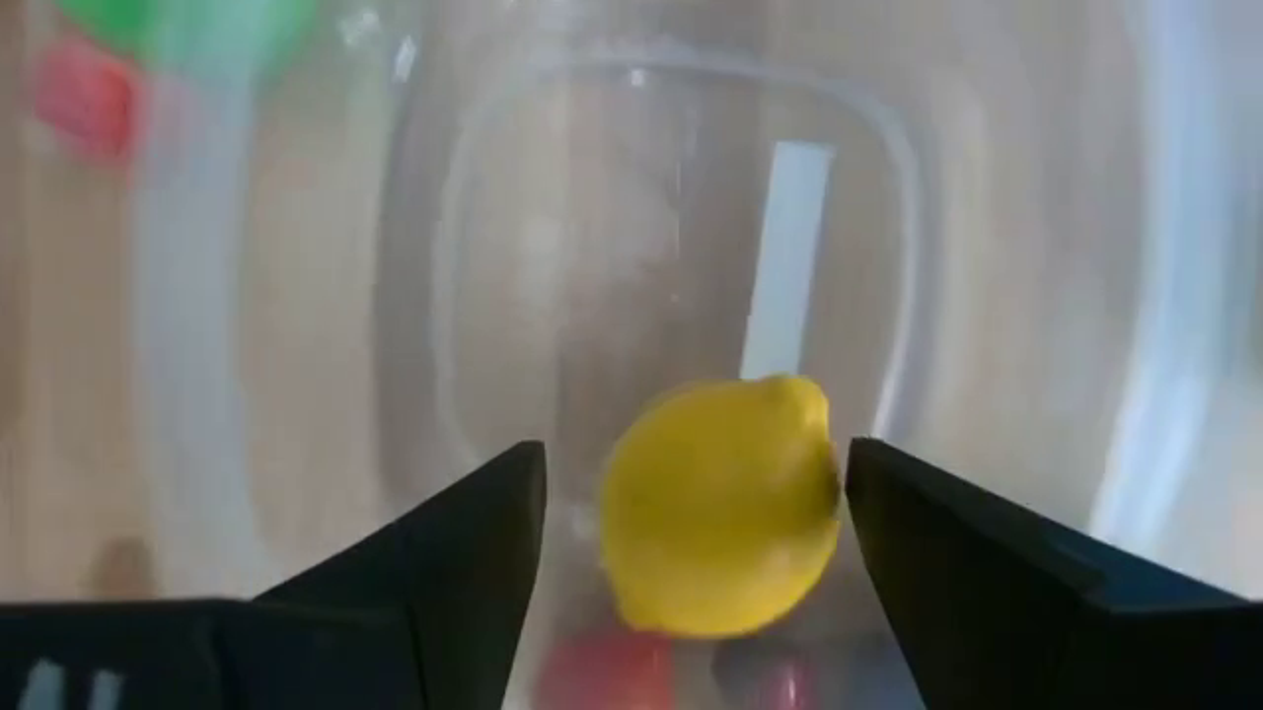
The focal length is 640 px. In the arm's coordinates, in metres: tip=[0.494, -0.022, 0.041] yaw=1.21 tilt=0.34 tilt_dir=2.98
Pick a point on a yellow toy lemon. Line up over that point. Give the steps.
Yellow toy lemon: at (721, 490)
Going straight down, the gripper lands at: (705, 468)
Gap right in the picture ≈ 0.002 m
Gap up in the picture ≈ -0.003 m
Picture right, in the arm's axes = (cos(yaw), sin(yaw)) = (cos(1.21), sin(1.21)) = (0.353, 0.936)
Picture up, in the arm's axes = (-sin(yaw), cos(yaw)) = (-0.936, 0.353)
Move = gap right × picture right + gap up × picture up = 0.002 × (0.353, 0.936) + (-0.003) × (-0.936, 0.353) = (0.004, 0.001) m
New position = tip + move = (0.494, -0.022) + (0.004, 0.001) = (0.498, -0.021) m
Length of the move = √(0.004² + 0.001²) = 0.004 m
Already lined up (within 0.02 m)? 0.004 < 0.02, so yes
